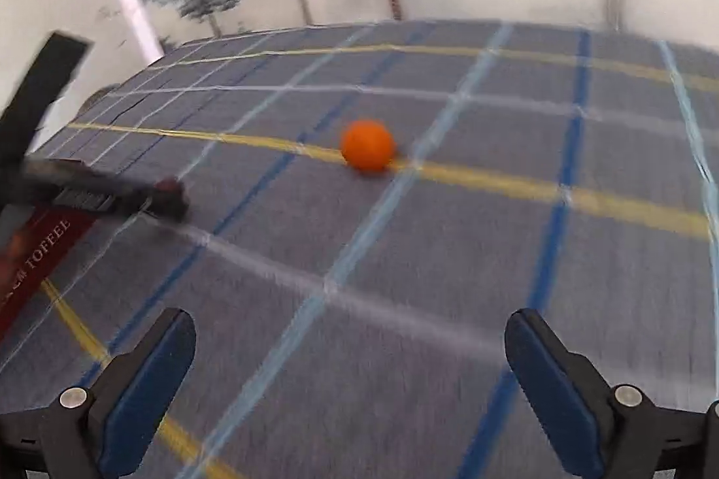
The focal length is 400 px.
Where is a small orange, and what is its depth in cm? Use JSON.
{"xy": [368, 148], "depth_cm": 26.9}
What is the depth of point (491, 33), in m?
0.443
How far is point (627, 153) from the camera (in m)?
0.229
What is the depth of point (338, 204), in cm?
26.1
